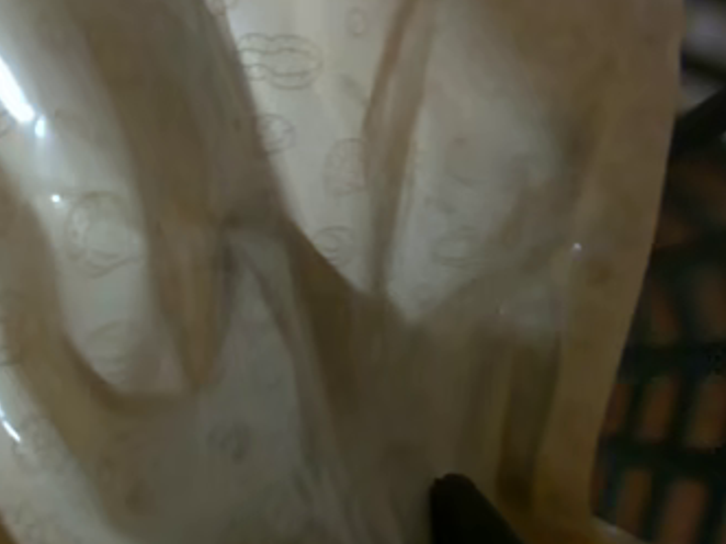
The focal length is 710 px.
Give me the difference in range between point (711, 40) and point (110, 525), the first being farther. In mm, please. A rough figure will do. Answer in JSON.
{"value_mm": 98}
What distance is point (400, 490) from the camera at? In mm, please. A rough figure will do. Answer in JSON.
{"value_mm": 82}
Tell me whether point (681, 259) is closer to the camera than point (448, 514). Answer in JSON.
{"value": false}
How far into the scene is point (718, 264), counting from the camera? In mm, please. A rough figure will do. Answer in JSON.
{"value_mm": 220}
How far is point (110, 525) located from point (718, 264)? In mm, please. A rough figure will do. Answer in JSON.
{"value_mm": 195}
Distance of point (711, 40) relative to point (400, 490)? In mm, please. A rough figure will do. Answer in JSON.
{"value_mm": 135}
